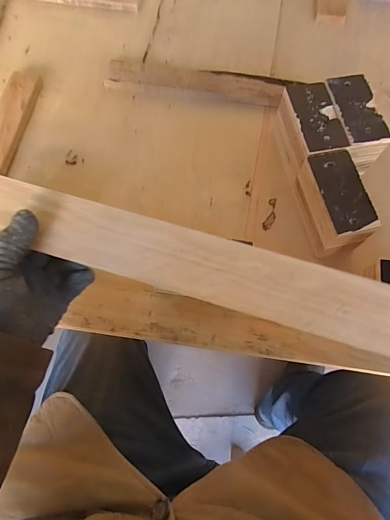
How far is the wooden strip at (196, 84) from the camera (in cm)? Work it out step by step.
Endpoints: (108, 69), (282, 95)
Actual span ≈ 30.6 cm
Apparent span = sqrt((282 - 108)^2 + (95 - 69)^2) = 176 px
Focal length ≈ 350 px
Distance from the camera = focal length * actual span / apparent span = 350 * 30.6 / 176 = 60.9 cm
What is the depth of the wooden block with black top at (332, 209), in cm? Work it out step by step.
Endpoints: (314, 153), (350, 245)
Actual span ≈ 13.7 cm
Apparent span = sqrt((350 - 314)^2 + (245 - 153)^2) = 99 px
Distance from the camera = focal length * actual span / apparent span = 350 * 13.7 / 99 = 48.4 cm
